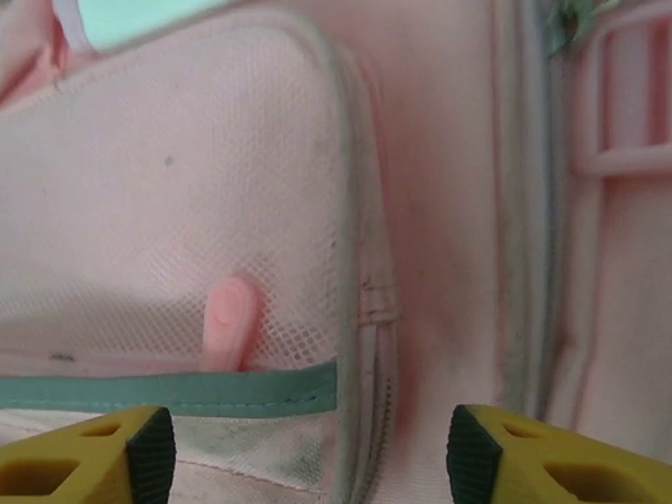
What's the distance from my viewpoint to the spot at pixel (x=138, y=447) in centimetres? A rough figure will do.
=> Its depth is about 8 centimeters.
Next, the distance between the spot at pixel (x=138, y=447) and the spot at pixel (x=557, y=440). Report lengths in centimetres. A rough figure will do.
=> 6 centimeters or so.
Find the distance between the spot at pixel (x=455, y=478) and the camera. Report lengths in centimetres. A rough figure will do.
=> Estimated at 10 centimeters.
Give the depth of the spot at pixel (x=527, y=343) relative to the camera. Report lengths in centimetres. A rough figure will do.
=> The depth is 13 centimeters.
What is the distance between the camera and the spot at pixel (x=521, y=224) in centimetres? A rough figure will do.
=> 13 centimeters or so.
